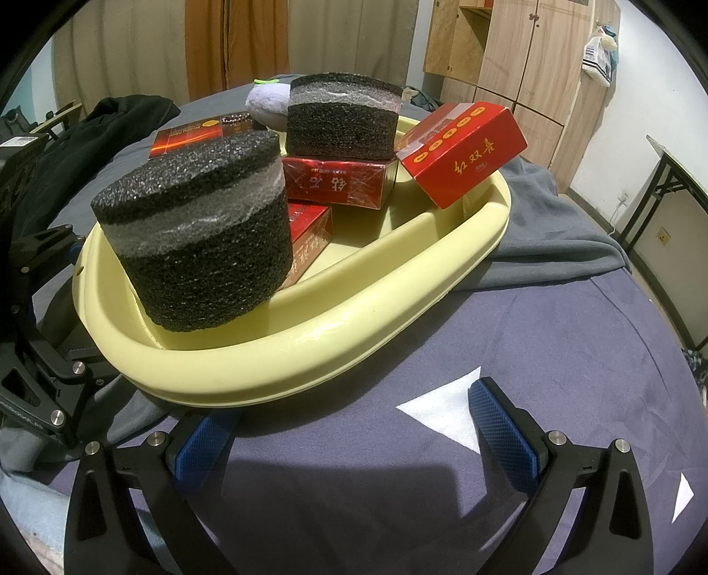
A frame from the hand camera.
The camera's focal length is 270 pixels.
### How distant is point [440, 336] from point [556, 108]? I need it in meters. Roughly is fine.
1.96

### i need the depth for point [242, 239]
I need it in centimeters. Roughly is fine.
8

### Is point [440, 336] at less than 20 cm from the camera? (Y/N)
Y

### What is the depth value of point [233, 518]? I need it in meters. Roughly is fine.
0.08

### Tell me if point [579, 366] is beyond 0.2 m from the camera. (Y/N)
N

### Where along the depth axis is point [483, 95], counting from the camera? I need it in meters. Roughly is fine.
1.52

